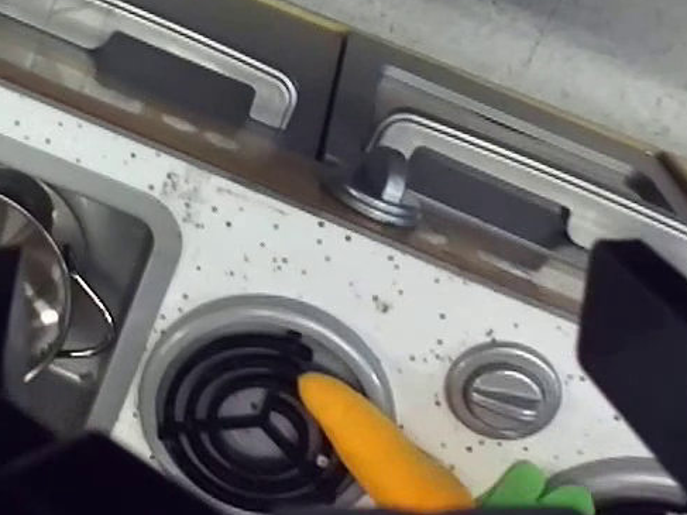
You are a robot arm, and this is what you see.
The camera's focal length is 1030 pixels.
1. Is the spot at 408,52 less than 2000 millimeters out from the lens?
Yes.
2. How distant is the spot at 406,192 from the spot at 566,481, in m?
It's about 0.166 meters.
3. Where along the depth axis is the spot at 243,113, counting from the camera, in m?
0.638 meters, roughly.
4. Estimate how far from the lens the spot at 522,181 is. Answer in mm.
I'd say 661 millimeters.
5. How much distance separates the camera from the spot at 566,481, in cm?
Depth: 56.7 centimeters.
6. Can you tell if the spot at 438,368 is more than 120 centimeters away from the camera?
No.
